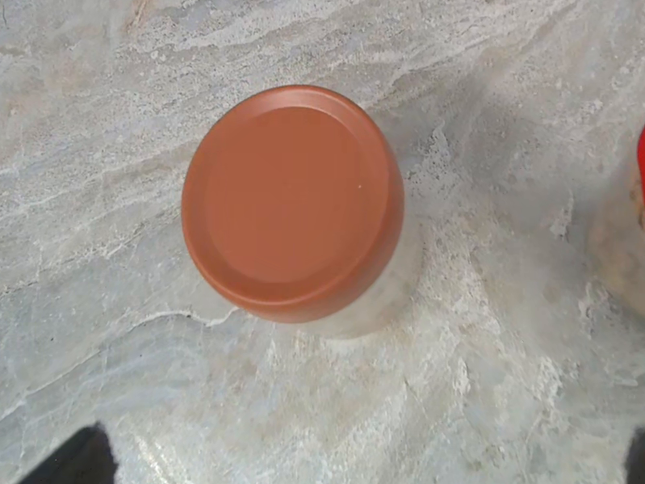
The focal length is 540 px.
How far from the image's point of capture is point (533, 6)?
30.7 centimetres

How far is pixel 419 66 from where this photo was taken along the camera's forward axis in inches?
12.54

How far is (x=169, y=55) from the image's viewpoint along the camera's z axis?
0.371 m

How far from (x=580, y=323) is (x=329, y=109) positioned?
161mm

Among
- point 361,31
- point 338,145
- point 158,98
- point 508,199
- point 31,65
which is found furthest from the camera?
point 31,65

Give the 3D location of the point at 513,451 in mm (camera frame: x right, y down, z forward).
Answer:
(90, 89, 263)

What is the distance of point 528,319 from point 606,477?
7.0 centimetres

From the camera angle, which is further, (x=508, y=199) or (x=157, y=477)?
(x=157, y=477)

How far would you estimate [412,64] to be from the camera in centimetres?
32.0

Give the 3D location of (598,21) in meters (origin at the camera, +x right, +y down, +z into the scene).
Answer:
(0.165, -0.122, 0.293)

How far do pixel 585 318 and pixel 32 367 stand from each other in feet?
0.998

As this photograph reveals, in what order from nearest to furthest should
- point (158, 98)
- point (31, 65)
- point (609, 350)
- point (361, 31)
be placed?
point (609, 350), point (361, 31), point (158, 98), point (31, 65)

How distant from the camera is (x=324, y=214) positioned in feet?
0.645

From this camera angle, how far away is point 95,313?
0.340 metres

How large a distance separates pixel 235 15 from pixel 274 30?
3.3 cm

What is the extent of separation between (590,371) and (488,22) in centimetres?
19.2

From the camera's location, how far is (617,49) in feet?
0.941

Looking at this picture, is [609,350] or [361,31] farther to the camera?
[361,31]

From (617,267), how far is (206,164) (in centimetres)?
18.9

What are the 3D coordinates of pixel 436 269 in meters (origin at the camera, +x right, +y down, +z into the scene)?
(0.061, 0.012, 0.291)

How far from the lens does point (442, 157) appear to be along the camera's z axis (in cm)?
30.2

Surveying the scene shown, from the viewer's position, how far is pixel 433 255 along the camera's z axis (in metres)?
0.293

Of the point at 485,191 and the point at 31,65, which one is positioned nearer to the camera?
the point at 485,191
